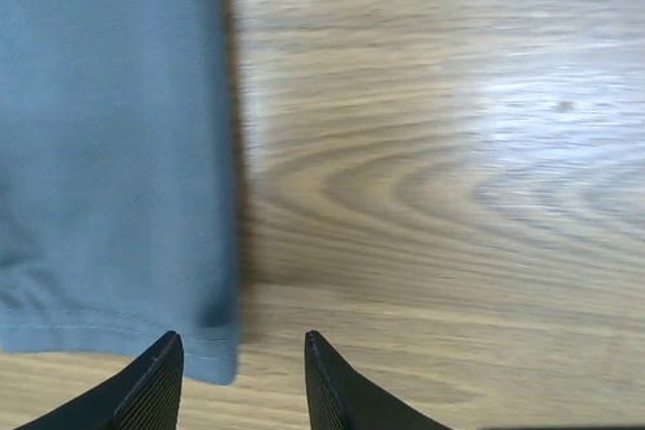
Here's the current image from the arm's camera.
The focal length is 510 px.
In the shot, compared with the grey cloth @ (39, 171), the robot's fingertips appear lower.
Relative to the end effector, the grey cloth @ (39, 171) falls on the left.
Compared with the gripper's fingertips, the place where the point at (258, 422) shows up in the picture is lower.
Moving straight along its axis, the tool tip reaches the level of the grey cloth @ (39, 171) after 1.9 inches.
